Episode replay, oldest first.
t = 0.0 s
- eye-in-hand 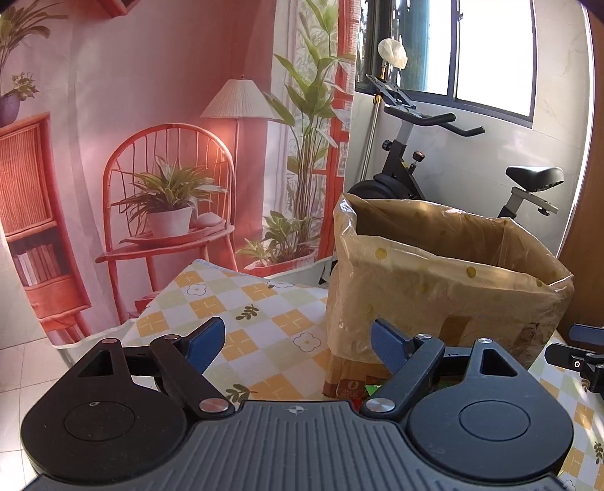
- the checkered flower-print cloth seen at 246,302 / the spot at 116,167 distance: 498 mm.
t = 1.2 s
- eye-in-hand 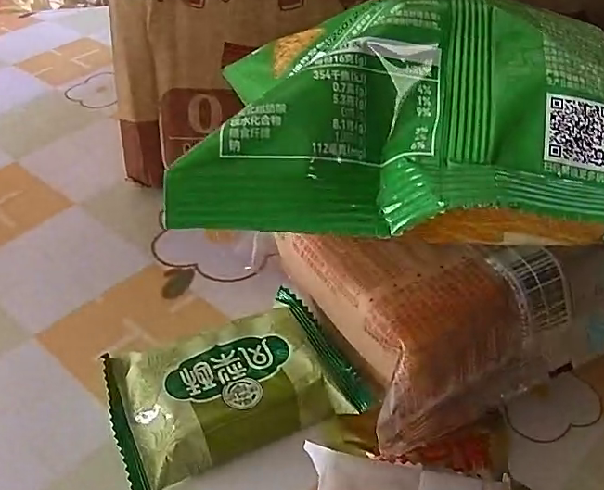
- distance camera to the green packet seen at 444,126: 163 mm.
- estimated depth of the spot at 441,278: 196 mm.
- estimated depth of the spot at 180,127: 281 mm.
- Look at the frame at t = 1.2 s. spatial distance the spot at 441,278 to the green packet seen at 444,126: 51 mm.
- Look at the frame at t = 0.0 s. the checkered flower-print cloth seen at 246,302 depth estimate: 516 mm.
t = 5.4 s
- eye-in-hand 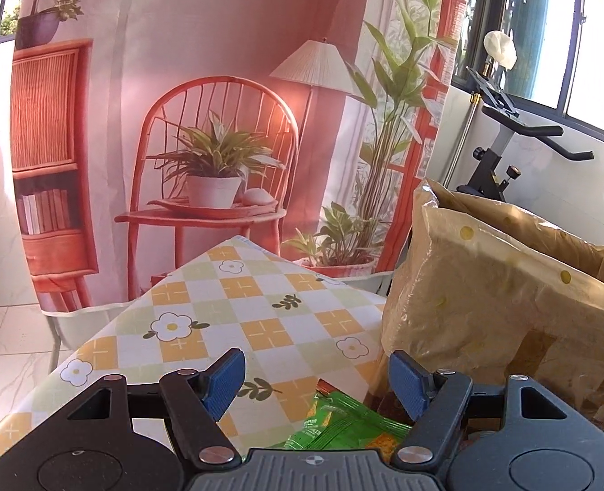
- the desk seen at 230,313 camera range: 449 mm.
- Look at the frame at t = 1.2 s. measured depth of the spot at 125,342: 233 mm.
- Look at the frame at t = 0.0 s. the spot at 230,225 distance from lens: 909 mm.
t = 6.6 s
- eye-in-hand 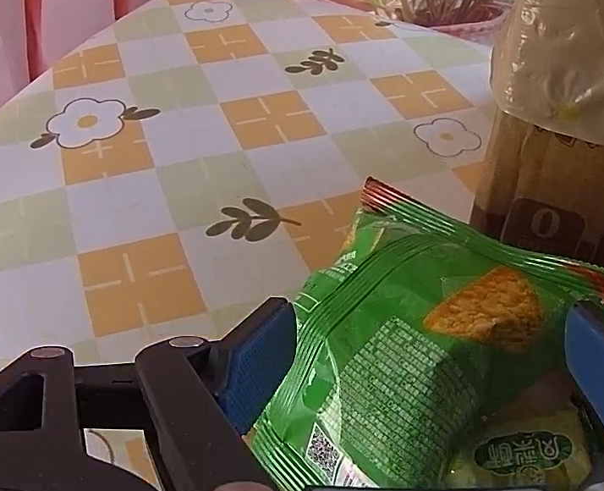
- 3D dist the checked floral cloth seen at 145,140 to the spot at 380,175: 148 mm.
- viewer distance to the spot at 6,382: 94 mm.
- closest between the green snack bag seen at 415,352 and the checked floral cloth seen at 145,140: The green snack bag.
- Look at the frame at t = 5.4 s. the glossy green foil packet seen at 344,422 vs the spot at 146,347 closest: The glossy green foil packet seen at 344,422.
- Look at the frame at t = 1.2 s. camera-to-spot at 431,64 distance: 171 mm.
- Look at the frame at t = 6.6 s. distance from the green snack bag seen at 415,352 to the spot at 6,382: 132 mm.
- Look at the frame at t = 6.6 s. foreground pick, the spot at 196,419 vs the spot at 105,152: The spot at 196,419.
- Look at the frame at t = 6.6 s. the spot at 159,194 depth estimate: 352 mm.
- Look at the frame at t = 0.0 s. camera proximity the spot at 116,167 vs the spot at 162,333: The spot at 162,333.
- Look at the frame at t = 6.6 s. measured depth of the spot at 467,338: 196 mm.
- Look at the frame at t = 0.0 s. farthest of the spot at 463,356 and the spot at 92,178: The spot at 92,178.
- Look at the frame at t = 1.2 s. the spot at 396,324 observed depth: 186 mm.
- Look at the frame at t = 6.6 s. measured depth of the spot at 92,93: 422 mm.
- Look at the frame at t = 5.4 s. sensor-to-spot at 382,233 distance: 1143 mm.
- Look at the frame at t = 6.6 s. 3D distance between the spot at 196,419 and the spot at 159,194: 281 mm.
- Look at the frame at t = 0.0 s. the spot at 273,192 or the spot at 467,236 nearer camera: The spot at 467,236.
